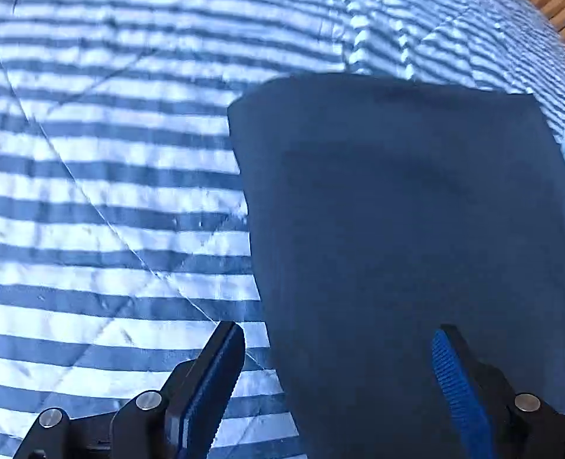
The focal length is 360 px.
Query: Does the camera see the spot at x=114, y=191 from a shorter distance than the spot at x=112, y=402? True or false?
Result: False
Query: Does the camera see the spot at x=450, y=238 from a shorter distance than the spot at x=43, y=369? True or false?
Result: False
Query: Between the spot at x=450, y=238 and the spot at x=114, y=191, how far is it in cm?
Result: Straight line: 18.4 centimeters.
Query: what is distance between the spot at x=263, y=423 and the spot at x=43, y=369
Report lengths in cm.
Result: I get 9.2 centimeters.
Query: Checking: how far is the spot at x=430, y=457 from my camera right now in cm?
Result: Maybe 15.0 centimeters.
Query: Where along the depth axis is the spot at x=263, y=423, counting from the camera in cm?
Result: Roughly 13.6 centimeters from the viewpoint.
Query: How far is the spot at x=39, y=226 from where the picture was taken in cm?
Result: It's 13.2 centimeters away.
